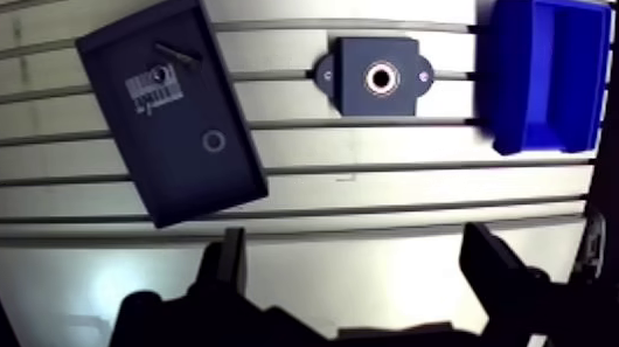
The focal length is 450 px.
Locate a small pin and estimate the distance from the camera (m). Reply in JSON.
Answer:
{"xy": [178, 55], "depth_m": 0.392}

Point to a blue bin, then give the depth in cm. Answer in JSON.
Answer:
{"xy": [507, 76], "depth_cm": 41.6}

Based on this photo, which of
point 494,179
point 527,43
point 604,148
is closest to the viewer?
point 527,43

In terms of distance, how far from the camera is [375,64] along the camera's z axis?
16.00 inches

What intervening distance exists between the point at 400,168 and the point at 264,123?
0.506ft

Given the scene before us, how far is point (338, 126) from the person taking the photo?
457mm

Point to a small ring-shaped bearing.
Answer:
(213, 141)

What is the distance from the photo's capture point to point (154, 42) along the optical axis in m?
0.391

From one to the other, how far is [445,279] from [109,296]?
16.40 inches

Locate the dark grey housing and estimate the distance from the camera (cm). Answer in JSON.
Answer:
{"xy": [354, 94], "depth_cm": 41.5}

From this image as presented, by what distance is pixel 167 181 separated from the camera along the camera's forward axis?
0.451 metres

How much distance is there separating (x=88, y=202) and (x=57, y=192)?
3.9cm

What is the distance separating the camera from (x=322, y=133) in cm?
45.5

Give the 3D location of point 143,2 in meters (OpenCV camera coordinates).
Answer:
(-0.157, -0.165, 0.386)

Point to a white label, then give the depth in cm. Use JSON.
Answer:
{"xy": [152, 87], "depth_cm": 41.1}

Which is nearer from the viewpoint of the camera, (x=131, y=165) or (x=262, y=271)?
(x=131, y=165)

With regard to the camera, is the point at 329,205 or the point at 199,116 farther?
the point at 329,205

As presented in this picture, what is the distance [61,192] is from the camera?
451mm

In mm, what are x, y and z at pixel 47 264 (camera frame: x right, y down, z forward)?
(-317, 110, 469)

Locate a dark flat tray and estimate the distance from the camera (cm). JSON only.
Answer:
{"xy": [188, 188], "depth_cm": 45.7}

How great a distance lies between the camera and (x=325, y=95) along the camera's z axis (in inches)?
17.00

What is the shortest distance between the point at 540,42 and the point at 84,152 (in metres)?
0.511

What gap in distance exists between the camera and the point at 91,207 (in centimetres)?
46.1
